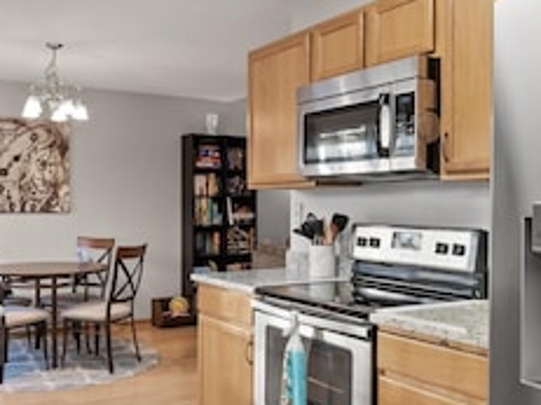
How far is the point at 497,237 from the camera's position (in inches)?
61.4

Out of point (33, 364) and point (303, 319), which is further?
point (33, 364)

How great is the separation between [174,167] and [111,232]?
98 cm

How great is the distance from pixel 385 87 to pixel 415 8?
0.32 meters

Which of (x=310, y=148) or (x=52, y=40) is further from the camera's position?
(x=52, y=40)

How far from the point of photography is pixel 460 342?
1.88 meters

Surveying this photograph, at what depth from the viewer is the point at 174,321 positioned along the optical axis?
659 centimetres

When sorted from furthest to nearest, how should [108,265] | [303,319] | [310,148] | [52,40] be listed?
1. [108,265]
2. [52,40]
3. [310,148]
4. [303,319]

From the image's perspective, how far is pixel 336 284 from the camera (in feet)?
9.92

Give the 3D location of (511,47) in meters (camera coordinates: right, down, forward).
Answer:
(0.53, -0.34, 1.54)

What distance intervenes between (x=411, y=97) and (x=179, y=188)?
189 inches

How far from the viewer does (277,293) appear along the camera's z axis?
2717mm

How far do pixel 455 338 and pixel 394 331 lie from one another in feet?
0.94

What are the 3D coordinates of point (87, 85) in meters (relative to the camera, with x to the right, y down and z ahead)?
(-1.78, -1.13, 6.38)

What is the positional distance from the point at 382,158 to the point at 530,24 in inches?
44.8

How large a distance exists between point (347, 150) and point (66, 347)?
3.47 m

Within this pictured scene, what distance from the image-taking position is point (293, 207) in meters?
3.67

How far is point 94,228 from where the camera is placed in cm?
656

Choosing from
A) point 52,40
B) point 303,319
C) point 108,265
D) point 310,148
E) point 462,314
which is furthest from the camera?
point 108,265

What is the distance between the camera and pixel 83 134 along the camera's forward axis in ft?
21.3

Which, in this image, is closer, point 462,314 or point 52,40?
point 462,314

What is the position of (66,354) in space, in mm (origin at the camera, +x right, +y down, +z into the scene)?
(-1630, 1213, 5183)

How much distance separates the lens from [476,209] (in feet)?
8.84
